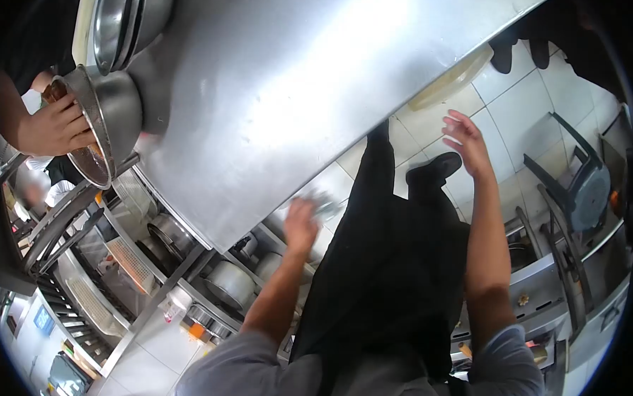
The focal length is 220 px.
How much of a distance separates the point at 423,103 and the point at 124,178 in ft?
4.84

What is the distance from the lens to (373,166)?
794mm

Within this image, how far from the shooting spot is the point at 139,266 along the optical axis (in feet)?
2.42

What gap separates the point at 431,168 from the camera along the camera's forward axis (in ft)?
2.99

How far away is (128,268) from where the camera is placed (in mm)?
678

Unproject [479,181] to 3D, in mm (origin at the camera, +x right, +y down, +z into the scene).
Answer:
(324, -32, 343)

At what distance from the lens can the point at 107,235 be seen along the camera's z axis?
2.302ft

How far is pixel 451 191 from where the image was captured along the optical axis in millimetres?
1228

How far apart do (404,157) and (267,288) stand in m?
0.85

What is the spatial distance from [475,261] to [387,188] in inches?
18.30

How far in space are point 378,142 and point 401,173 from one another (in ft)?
0.90

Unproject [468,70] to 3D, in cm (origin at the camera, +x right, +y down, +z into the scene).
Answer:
(42.3, -34.7, 41.2)

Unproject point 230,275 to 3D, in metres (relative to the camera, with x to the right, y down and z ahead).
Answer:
(-0.462, 0.418, 1.054)

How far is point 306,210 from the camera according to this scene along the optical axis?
1.654 ft

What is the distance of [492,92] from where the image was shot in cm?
62.3

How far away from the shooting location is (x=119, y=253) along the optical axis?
0.69 meters
